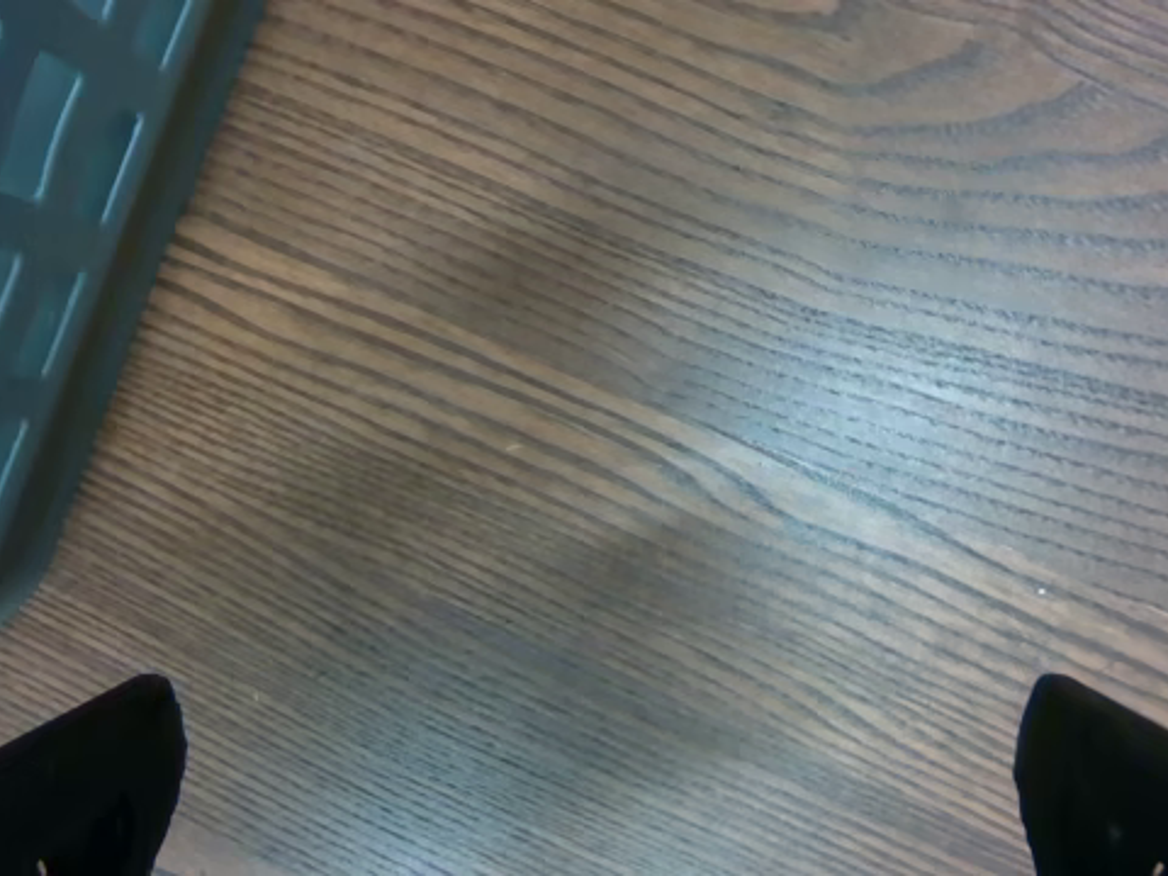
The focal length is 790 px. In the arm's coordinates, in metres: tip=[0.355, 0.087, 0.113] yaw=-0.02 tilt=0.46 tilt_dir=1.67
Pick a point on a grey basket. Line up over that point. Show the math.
Grey basket: pixel (13, 113)
Going straight down, the gripper lands at: (610, 564)
Gap right in the image ≈ -0.104 m
Gap up in the image ≈ 0.089 m
Image right, in the arm's axes = (cos(yaw), sin(yaw)) = (cos(-0.02), sin(-0.02)) = (1.000, -0.020)
Image up, in the arm's axes = (-sin(yaw), cos(yaw)) = (0.020, 1.000)
Move = gap right * image right + gap up * image up = -0.104 * (1.000, -0.020) + 0.089 * (0.020, 1.000) = (-0.102, 0.091) m
New position = tip + move = (0.355, 0.087) + (-0.102, 0.091) = (0.253, 0.178) m
Distance to move = sqrt((-0.102)^2 + 0.091^2) = 0.137 m
Lined up to begin with (within 0.02 m)? 0.137 >= 0.02, so no
